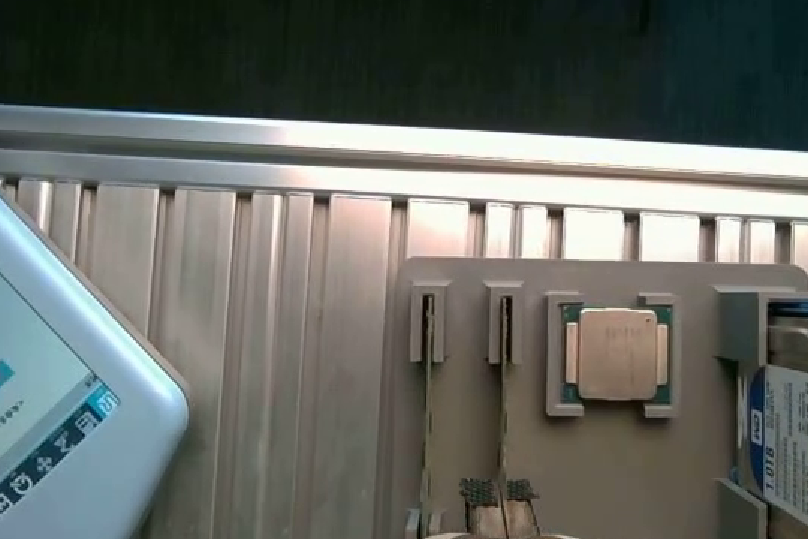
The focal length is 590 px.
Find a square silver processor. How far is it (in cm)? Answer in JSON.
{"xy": [615, 337], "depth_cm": 28.0}
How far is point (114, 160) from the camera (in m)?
0.302
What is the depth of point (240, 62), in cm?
115.4
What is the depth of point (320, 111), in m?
1.153
